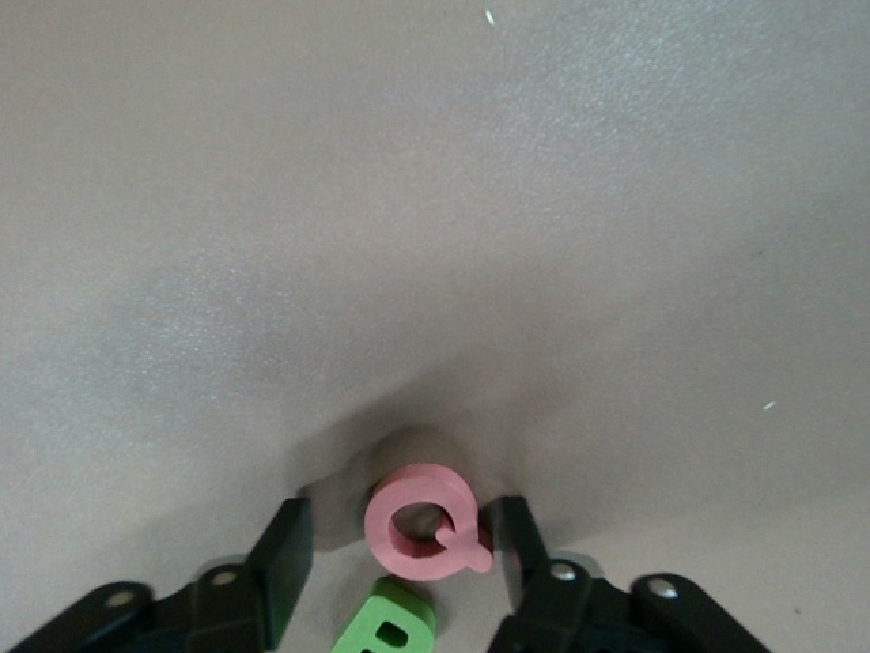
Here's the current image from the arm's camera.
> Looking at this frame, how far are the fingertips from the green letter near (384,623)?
3.1 cm.
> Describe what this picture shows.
A robot gripper's two black fingers are on either side of a pink letter Q, with a green letter partly in view below it, on a plain greyish-beige surface.
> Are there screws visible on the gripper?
Yes, there are.
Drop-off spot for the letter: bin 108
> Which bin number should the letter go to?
Bin 108
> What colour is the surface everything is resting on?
Greyish beige
